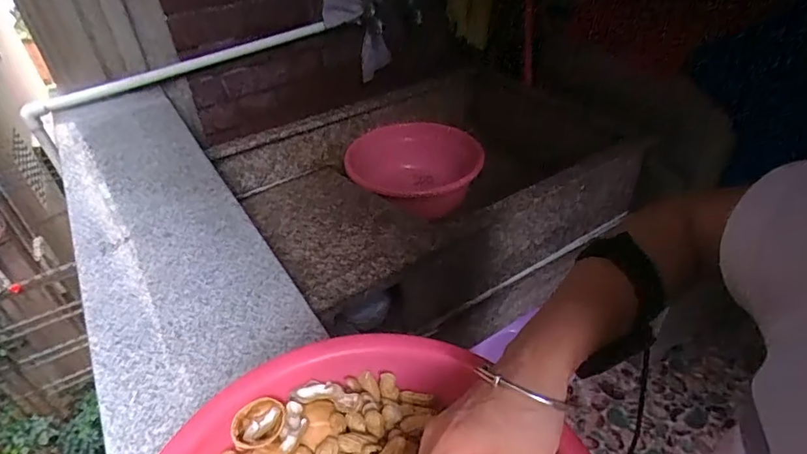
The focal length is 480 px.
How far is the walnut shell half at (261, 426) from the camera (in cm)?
31.5
